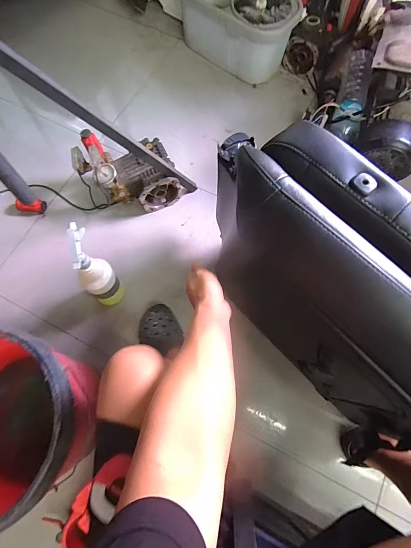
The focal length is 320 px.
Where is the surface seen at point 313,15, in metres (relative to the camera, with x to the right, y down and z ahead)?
(0.406, -0.977, 1.191)

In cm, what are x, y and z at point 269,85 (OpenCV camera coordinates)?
(24.3, -71.6, 120.1)

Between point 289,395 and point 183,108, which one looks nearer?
point 289,395

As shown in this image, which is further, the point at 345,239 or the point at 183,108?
the point at 183,108

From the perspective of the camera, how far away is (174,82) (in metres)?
1.312

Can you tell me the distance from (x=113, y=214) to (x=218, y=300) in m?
0.680

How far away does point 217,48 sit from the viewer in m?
1.228

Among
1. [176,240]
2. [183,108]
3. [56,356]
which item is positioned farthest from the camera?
[183,108]

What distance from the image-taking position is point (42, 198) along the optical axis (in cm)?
104.9

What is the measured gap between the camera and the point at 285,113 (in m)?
1.166

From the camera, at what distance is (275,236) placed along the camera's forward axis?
49.2 centimetres

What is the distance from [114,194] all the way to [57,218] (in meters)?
0.217

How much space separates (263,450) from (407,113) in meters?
1.077

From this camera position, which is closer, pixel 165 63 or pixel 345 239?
pixel 345 239

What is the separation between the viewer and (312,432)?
2.731 feet

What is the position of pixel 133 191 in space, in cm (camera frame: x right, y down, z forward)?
(-22.8, -26.3, 100.0)

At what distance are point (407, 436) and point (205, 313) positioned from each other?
16.21 inches

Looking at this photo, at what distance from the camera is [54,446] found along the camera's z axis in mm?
474

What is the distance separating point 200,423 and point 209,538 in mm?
88

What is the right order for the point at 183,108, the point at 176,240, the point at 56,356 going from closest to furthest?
the point at 56,356 → the point at 176,240 → the point at 183,108

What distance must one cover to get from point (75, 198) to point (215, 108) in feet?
2.167

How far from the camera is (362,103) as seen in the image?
1.094 m

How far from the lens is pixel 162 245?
1.008m
